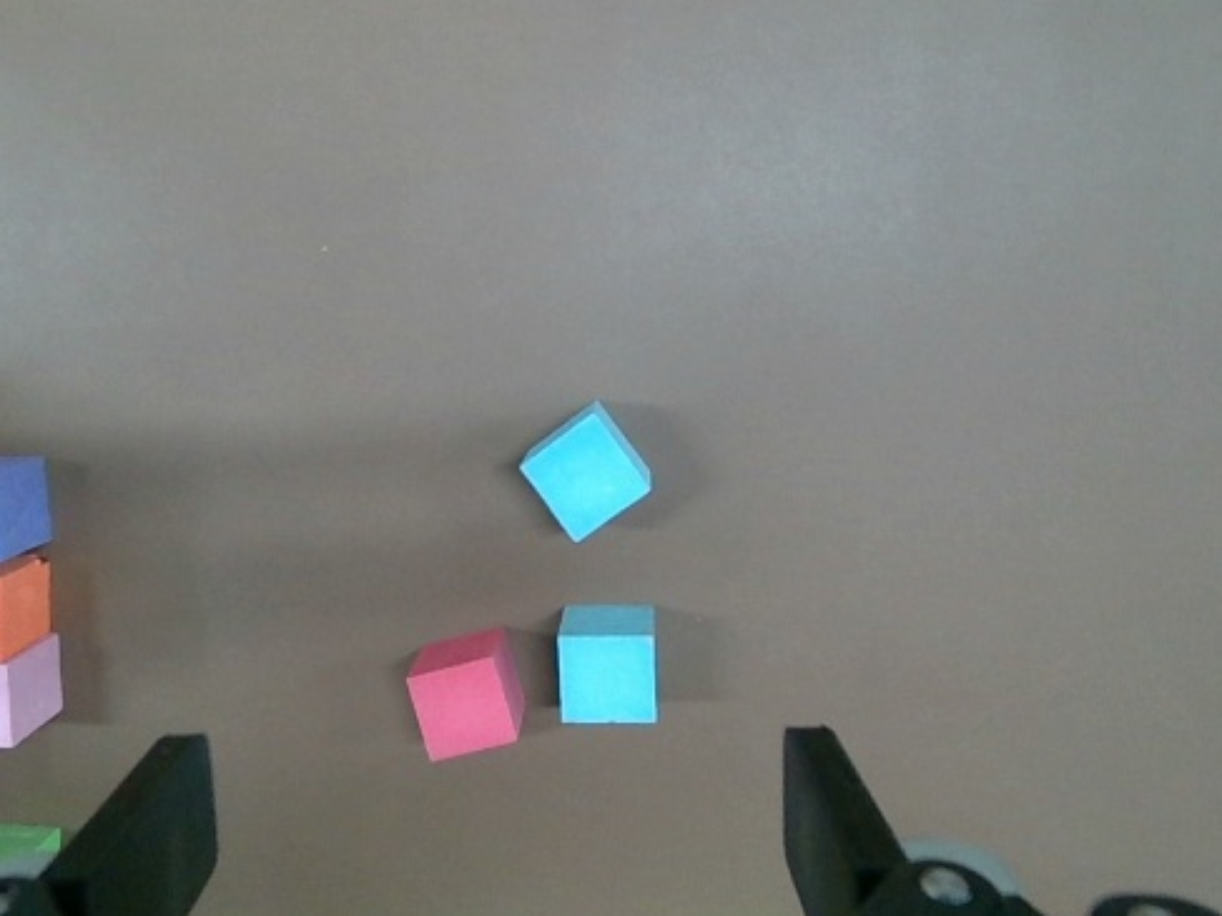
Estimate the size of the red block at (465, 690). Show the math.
Real size ~ 7.7 cm
Opposite edges: (453, 637), (480, 752)
Size in pixels = sqrt((480 - 453)**2 + (752 - 637)**2) = 118 px
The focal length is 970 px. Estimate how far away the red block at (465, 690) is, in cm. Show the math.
Distance = focal length * real size / size in pixels = 970 * 7.7 / 118 = 63.3 cm
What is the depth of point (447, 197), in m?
0.646
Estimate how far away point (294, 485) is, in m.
0.677
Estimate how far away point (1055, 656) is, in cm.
65.5
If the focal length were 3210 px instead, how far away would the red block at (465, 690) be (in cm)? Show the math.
Distance = focal length * real size / size in pixels = 3210 * 7.7 / 118 = 209.5 cm
